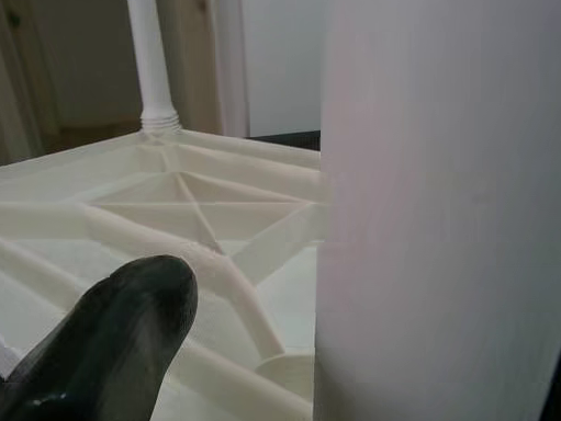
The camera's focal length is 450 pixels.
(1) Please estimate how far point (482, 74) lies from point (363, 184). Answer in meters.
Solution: 0.019
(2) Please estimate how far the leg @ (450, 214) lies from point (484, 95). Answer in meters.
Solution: 0.015
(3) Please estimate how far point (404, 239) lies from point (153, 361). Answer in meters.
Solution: 0.050
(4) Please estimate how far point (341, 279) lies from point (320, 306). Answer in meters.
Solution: 0.008
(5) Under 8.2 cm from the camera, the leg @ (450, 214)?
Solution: yes
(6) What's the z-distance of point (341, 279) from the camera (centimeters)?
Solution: 6.6
